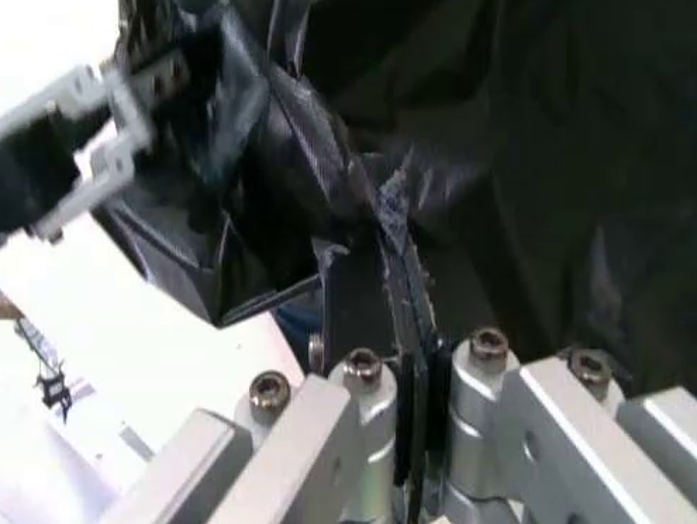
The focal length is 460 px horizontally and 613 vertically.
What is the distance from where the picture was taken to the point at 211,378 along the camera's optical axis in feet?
1.689

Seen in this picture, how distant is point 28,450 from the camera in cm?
102.3

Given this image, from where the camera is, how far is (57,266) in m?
0.526

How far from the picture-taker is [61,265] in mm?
522

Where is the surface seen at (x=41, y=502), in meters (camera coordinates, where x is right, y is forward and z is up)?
(-0.685, 1.007, -0.401)

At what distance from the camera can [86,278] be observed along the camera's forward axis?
0.513m

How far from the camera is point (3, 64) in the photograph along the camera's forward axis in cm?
40.3

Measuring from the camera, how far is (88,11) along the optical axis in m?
0.348

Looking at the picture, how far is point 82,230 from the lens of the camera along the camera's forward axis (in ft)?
1.581

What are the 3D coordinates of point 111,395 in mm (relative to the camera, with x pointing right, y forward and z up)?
(-323, 618, -136)

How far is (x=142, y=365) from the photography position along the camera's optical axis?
0.555m

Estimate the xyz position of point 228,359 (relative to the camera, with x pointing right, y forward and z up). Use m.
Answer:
(-0.129, 0.489, -0.078)
